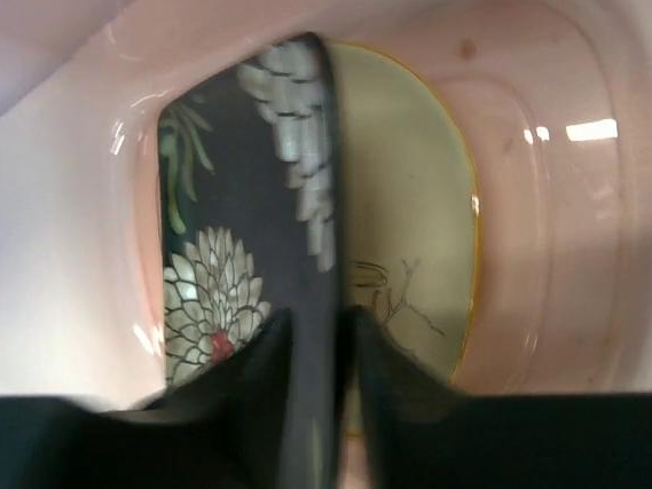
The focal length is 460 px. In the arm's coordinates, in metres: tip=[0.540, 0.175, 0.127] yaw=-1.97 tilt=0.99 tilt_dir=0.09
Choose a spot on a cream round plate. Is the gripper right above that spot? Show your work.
Cream round plate: pixel (411, 244)
Spot straight below the gripper: (434, 290)
Error right in the picture ≈ -0.012 m
Error up in the picture ≈ 0.023 m
Picture right, in the arm's axes = (cos(yaw), sin(yaw)) = (cos(-1.97), sin(-1.97)) = (-0.389, -0.921)
Picture up, in the arm's axes = (-sin(yaw), cos(yaw)) = (0.921, -0.389)
Move = error right × picture right + error up × picture up = -0.012 × (-0.389, -0.921) + 0.023 × (0.921, -0.389) = (0.026, 0.002) m
Goal = tip + move = (0.540, 0.175) + (0.026, 0.002) = (0.566, 0.177) m
Distance to move = √(0.026² + 0.002²) = 0.026 m
Lined up (within 0.02 m)? 0.026 ≥ 0.02, so no
